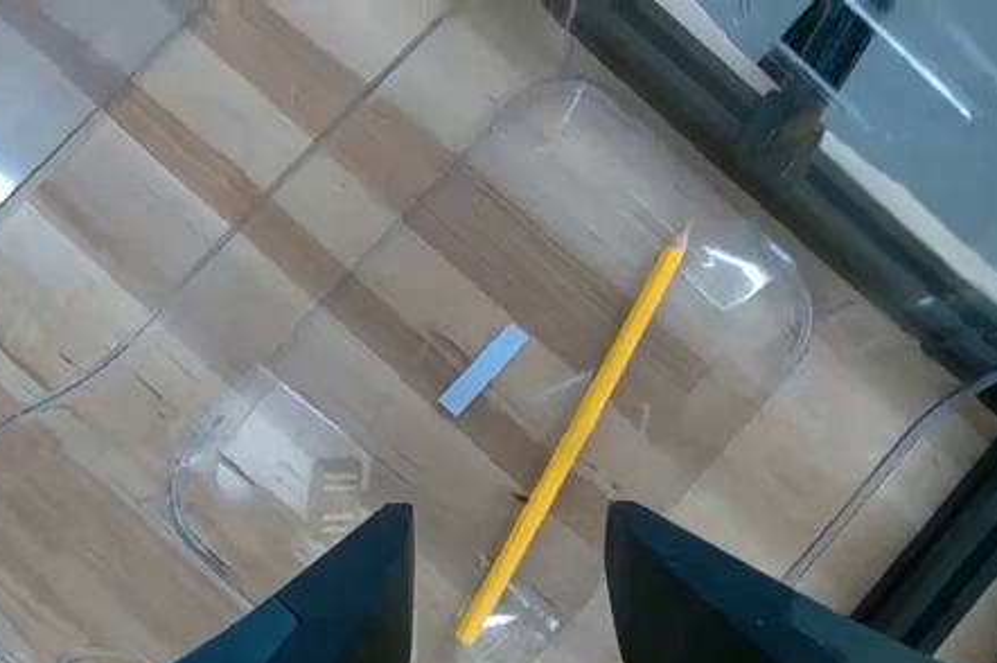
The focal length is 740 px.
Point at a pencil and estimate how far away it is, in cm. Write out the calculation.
Position in the image: (668, 262)
Edge pixels: (463, 641), (690, 225)
Size in the image = √((690 − 463)² + (641 − 225)²) = 474 px
Physical size ≈ 17.8 cm
Depth = focal length × physical size ÷ size in the image = 740 × 17.8 ÷ 474 = 27.8 cm
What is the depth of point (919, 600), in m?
0.26
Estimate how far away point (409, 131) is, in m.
0.28
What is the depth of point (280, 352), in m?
0.27
